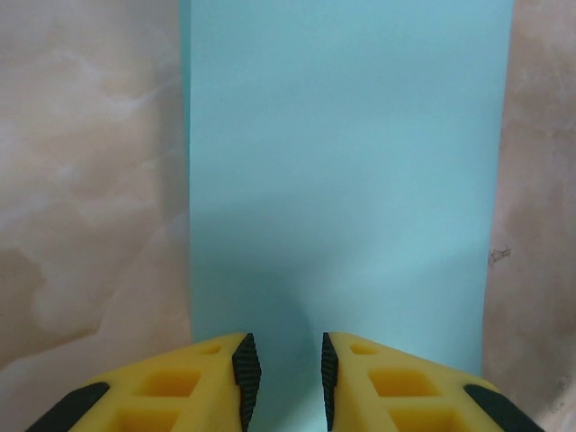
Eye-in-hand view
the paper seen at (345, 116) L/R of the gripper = right
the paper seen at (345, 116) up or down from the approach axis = up
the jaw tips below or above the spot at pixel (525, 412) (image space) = above
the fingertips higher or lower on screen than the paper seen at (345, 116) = lower
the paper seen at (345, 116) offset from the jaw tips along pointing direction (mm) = 39
